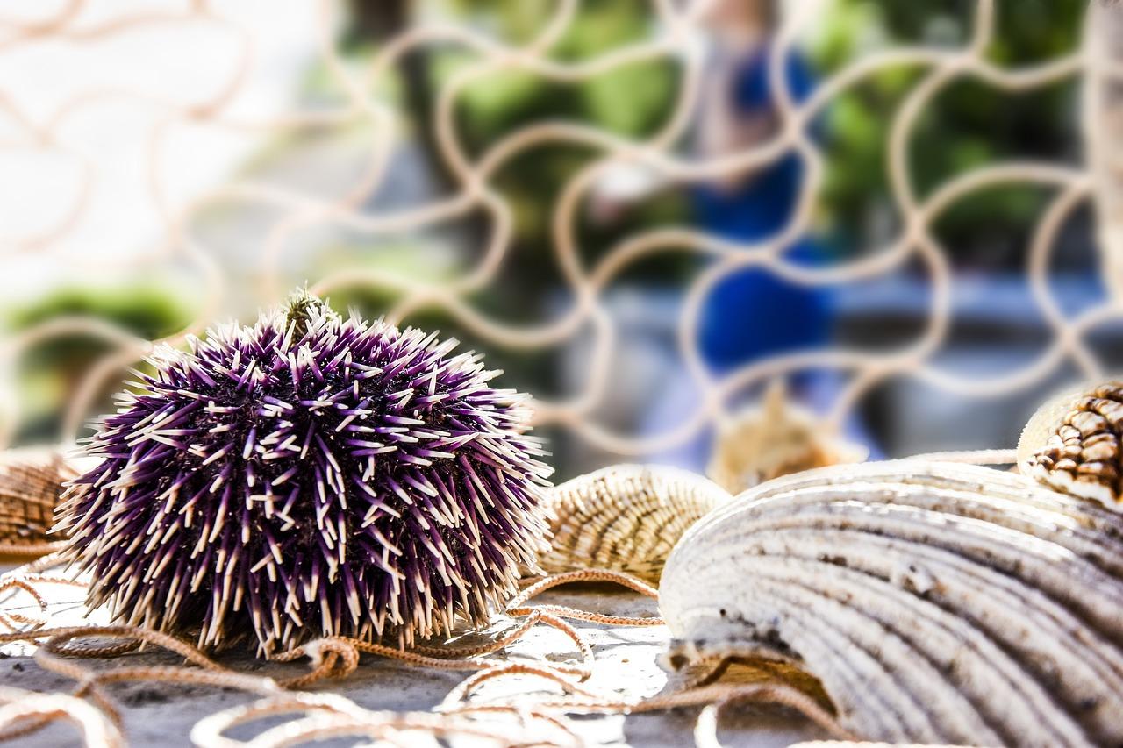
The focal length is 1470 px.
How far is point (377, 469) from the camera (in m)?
0.25
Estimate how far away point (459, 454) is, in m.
0.25
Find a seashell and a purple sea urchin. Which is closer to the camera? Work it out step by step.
Seashell: at (625, 516), depth ≈ 30.8 cm
Purple sea urchin: at (308, 487), depth ≈ 24.3 cm
Comparison: 24.3 < 30.8
Closer: purple sea urchin
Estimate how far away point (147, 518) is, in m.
0.25
